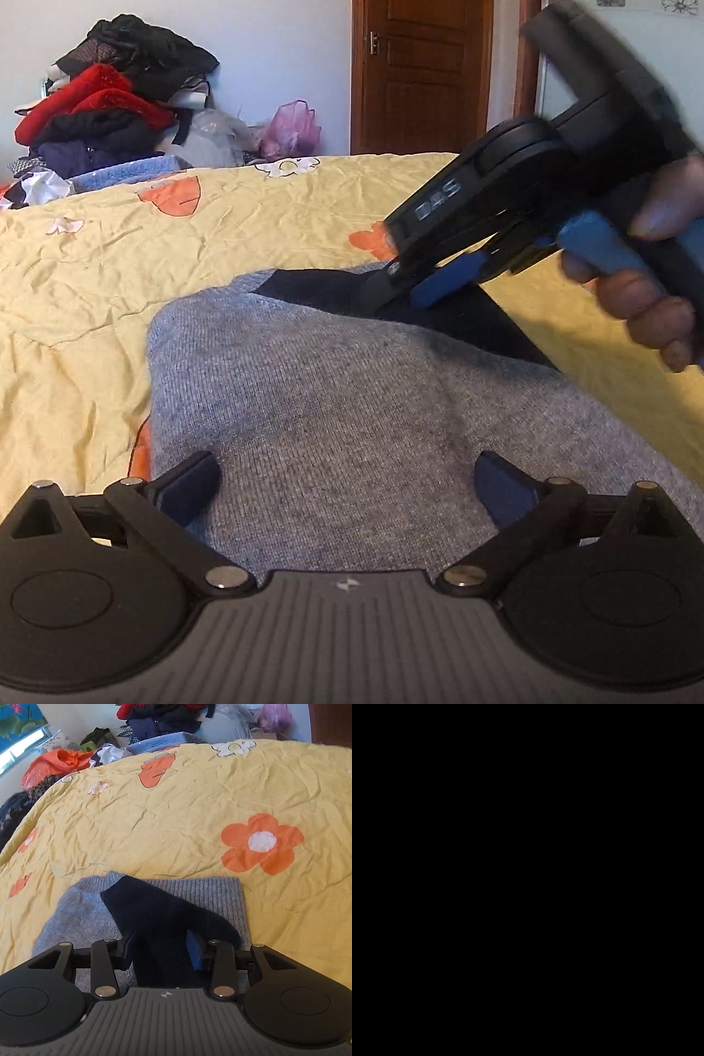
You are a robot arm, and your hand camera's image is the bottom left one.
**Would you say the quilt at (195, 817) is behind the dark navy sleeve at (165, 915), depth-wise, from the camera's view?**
yes

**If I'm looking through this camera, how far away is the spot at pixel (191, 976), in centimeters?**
I'd estimate 10.5 centimeters.

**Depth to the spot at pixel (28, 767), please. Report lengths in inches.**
Roughly 28.4 inches.

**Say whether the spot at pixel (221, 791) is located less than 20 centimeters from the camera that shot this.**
no

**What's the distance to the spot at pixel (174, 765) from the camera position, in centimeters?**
Roughly 39.0 centimeters.

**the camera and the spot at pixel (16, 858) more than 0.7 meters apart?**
no

